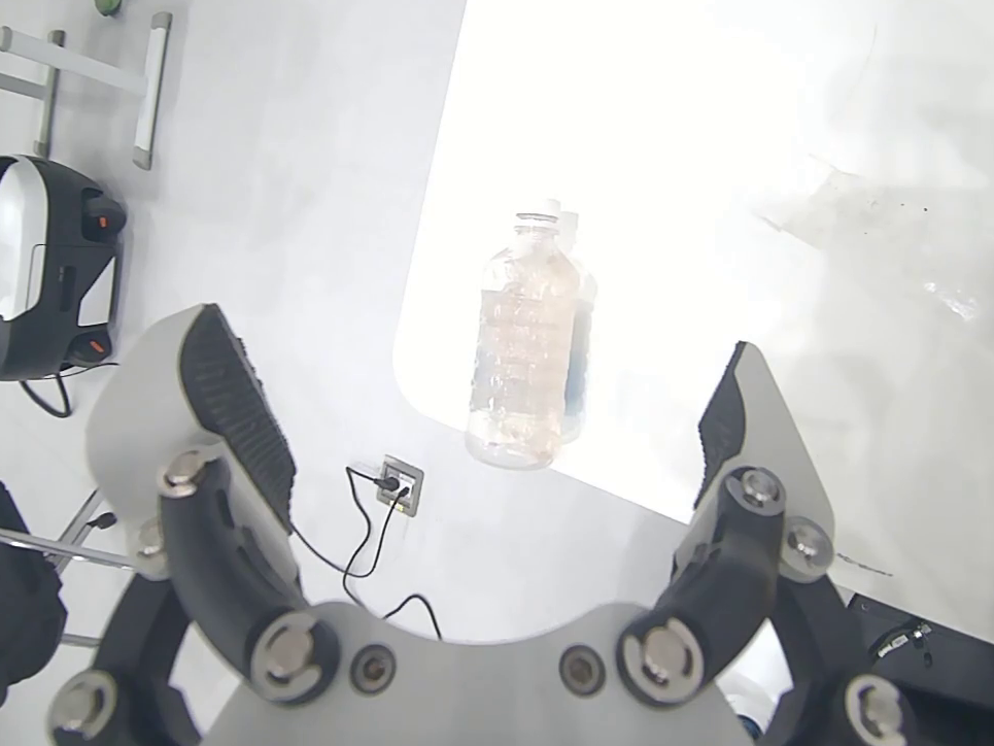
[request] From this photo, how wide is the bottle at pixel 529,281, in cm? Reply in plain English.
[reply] The physical width of the bottle at pixel 529,281 comes out to 6.3 centimeters.
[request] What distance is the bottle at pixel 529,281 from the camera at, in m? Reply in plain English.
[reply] The camera is separated from the bottle at pixel 529,281 by 0.341 meters.
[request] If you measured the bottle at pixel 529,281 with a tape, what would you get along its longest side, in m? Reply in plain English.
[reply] The maximum extent of the bottle at pixel 529,281 is roughly 0.178 meters.
